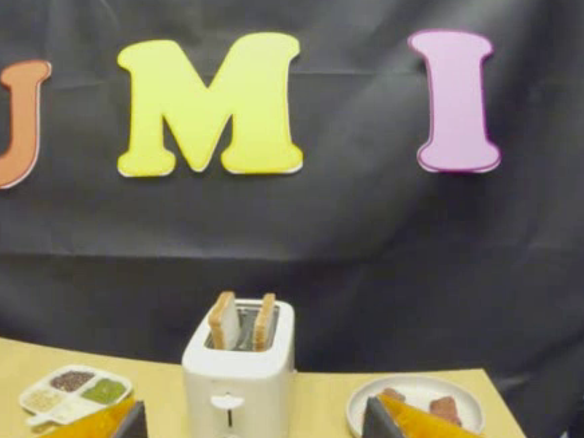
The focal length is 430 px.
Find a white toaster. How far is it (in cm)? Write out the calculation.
Position in the image: (236, 377)
Opposite edges: (184, 378), (291, 378)
Size in the image = 291 - 184 = 107 px
True size ≈ 12.5 cm
Depth = focal length * true size / size in the image = 430 * 12.5 / 107 = 50.2 cm
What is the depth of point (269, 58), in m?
0.772
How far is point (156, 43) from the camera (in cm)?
77.0
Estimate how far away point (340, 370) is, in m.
0.882
